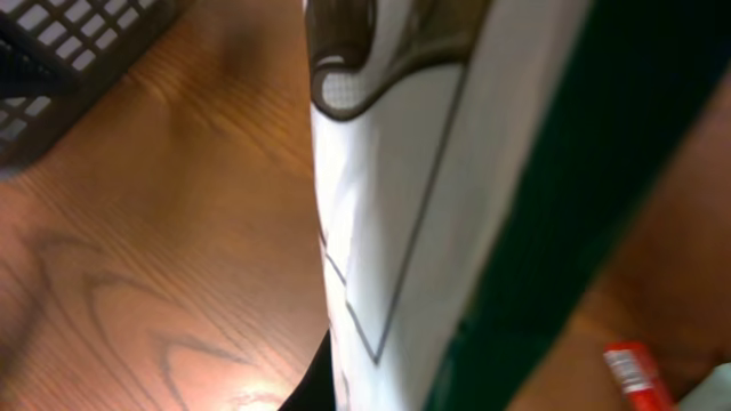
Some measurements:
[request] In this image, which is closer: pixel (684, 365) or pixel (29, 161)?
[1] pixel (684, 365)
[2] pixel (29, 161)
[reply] 1
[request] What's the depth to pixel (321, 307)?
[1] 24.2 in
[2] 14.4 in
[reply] 2
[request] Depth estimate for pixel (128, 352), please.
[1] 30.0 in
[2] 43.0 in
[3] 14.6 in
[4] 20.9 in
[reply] 3
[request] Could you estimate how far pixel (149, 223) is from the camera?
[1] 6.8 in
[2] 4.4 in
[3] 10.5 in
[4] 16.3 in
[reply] 4
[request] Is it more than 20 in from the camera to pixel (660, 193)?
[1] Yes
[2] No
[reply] 2
